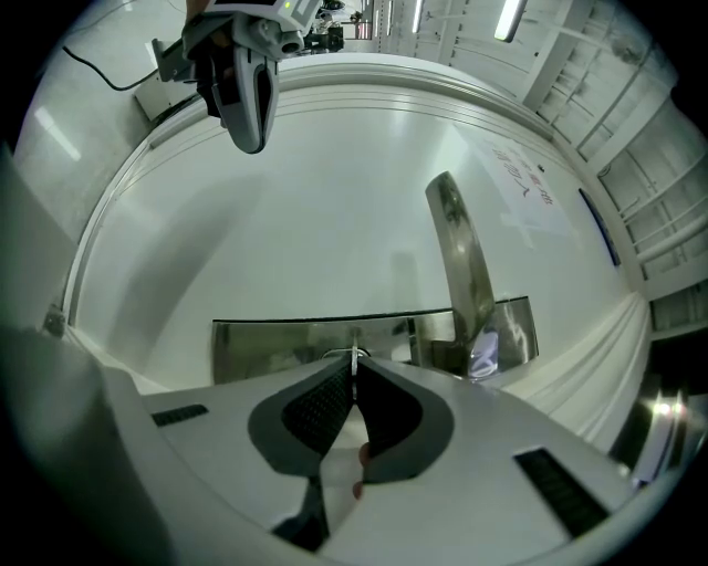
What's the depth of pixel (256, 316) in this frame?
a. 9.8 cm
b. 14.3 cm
b
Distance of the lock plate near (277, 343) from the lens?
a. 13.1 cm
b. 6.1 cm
a
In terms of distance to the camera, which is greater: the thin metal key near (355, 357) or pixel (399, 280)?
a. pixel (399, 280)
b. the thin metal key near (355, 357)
a
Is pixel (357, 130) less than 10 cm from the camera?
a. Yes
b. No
b
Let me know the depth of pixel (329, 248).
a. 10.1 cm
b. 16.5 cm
b
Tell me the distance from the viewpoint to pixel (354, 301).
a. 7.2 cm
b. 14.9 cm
b
